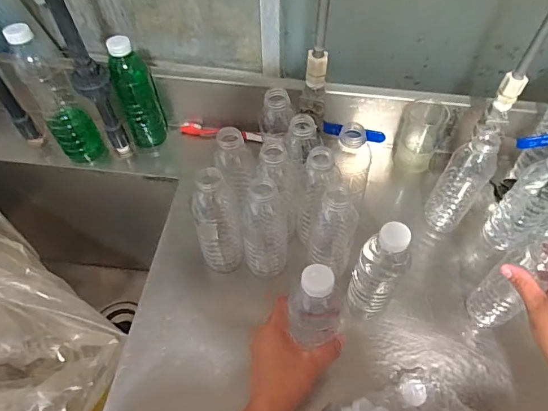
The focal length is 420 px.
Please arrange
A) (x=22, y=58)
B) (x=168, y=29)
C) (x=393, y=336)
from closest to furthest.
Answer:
(x=393, y=336) < (x=22, y=58) < (x=168, y=29)

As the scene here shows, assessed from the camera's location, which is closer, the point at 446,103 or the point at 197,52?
the point at 446,103

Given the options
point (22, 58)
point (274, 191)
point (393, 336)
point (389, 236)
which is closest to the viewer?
point (389, 236)

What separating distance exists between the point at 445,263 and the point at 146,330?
0.435m

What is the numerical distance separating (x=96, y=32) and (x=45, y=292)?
49.5 centimetres

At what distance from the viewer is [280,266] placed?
1.934 ft

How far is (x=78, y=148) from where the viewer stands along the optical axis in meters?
0.717

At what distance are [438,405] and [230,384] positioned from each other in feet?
0.842

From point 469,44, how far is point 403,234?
420 millimetres

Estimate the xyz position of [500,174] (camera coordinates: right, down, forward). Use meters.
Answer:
(0.395, -0.053, 0.715)

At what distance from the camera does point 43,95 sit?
0.649m

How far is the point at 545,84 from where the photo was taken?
0.684 metres

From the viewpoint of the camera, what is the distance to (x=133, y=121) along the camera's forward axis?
0.709m

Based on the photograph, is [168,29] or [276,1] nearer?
[276,1]

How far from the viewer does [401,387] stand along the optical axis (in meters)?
0.482

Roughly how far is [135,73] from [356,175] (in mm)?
359

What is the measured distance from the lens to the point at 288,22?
698 mm

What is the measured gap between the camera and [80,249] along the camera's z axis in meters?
1.013

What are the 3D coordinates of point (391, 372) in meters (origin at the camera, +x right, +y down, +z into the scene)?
(0.148, 0.211, 0.502)

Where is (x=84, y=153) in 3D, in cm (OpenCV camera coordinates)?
(-31.1, -8.2, 73.0)

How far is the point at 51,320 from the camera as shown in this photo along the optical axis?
1.925 feet

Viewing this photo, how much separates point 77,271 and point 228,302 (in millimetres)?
598

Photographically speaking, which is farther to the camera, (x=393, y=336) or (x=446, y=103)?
(x=446, y=103)
